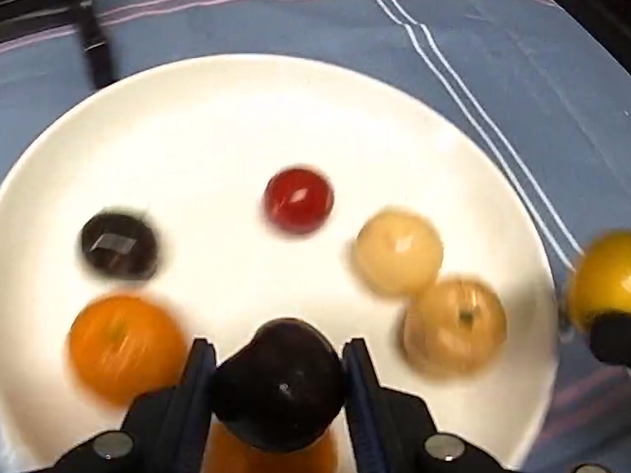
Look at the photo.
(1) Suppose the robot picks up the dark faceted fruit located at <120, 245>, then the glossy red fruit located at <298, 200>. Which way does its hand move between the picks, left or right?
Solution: right
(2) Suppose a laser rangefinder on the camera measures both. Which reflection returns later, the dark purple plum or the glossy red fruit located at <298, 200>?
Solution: the glossy red fruit
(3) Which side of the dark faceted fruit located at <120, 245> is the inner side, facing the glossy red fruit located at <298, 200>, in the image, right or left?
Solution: right
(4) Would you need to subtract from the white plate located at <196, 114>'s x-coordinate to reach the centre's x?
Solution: no
